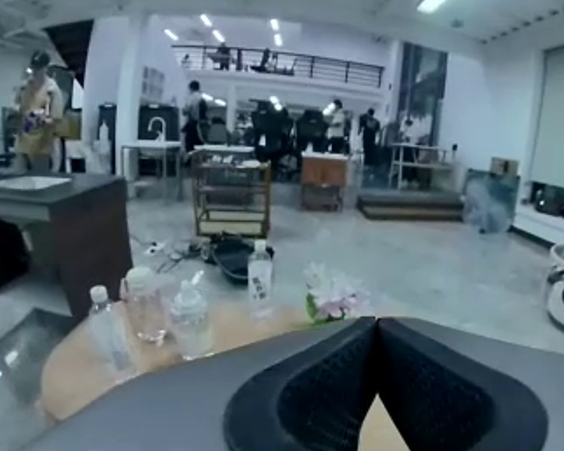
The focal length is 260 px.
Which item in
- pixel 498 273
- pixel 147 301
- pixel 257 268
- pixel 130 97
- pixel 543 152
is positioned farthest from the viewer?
pixel 130 97

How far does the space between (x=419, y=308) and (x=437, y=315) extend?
11.9 centimetres

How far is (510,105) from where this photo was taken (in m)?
2.46

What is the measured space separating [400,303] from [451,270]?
729 millimetres

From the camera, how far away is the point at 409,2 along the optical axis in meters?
2.32

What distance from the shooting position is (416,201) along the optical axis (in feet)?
11.11

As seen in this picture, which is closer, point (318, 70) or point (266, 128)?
point (266, 128)

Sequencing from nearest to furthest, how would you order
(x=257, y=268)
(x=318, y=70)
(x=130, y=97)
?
(x=257, y=268)
(x=130, y=97)
(x=318, y=70)

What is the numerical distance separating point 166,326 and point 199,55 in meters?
6.32

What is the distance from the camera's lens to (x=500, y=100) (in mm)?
2636

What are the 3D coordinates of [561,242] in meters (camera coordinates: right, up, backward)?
(2.938, -0.307, -1.841)

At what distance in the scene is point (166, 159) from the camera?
3775 millimetres

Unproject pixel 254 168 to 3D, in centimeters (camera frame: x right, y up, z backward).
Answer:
(-26.1, 50.3, -240.9)

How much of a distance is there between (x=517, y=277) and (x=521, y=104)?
245.7 centimetres

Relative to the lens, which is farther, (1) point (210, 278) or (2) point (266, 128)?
(2) point (266, 128)

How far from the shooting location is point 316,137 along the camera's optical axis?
395.5cm

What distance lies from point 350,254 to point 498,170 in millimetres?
2548

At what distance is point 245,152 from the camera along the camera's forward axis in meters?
3.39

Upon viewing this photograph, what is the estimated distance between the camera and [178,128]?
398.6 cm

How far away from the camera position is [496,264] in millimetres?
1883

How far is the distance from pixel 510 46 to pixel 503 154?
1627 millimetres

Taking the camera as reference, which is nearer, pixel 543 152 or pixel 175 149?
pixel 543 152

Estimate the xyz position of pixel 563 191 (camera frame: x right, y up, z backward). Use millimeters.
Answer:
(3232, 299, -1946)
